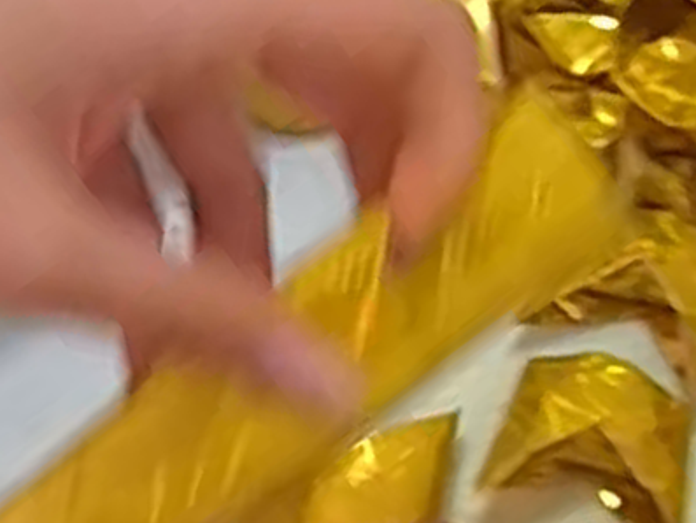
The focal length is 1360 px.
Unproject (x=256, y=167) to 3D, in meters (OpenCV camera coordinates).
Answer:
(-0.017, -0.017, 0.250)

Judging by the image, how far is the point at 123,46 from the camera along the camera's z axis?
205mm

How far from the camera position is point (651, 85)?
1.266 feet

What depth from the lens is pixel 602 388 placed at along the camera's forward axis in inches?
13.90

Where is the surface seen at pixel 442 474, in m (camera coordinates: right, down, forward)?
(0.025, 0.055, 0.353)

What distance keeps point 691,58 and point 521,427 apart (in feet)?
0.385

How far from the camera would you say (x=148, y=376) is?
24.9cm

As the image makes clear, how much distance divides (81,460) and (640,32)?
215 mm

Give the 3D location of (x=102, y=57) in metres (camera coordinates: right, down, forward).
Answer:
(-0.036, -0.031, 0.204)

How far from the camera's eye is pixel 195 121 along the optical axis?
0.244m

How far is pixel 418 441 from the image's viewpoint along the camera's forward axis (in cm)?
35.0

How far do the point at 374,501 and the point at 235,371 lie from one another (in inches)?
4.80

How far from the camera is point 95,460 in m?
0.246

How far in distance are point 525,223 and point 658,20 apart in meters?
0.162

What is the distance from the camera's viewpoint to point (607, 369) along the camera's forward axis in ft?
1.169

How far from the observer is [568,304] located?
1.296ft

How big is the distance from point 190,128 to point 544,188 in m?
0.064

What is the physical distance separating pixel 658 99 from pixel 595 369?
0.275 ft
